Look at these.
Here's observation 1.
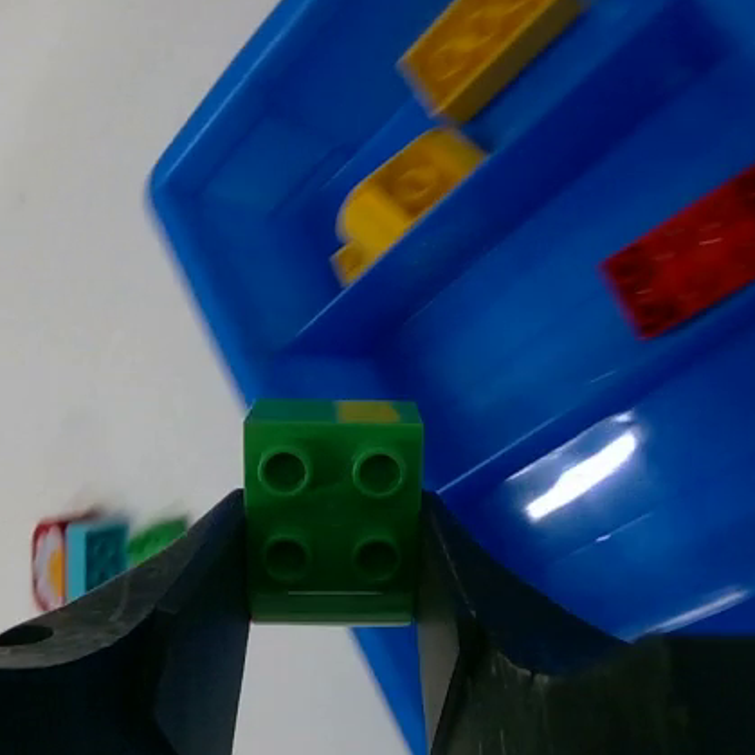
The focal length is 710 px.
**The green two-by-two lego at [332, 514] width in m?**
roughly 0.031 m

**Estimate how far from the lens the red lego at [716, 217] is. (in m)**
roughly 0.221 m

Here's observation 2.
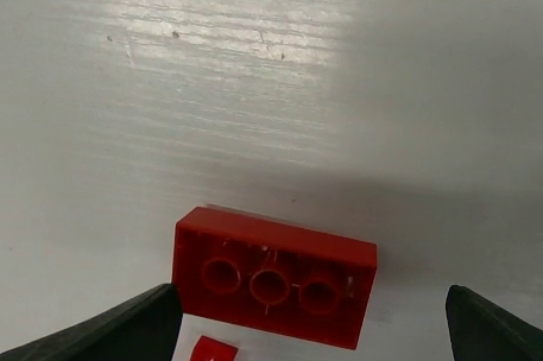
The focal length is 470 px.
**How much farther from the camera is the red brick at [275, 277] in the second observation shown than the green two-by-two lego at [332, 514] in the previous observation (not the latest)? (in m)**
0.023 m

